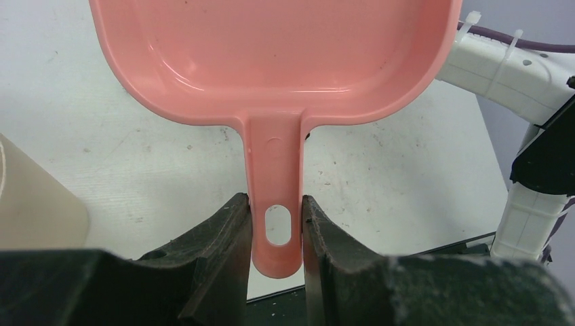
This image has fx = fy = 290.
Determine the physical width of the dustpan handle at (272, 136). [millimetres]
23
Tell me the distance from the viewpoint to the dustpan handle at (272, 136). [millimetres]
124
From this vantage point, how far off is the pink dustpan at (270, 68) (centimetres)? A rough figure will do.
14
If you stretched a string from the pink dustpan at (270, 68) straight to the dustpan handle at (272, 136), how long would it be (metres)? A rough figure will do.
0.04
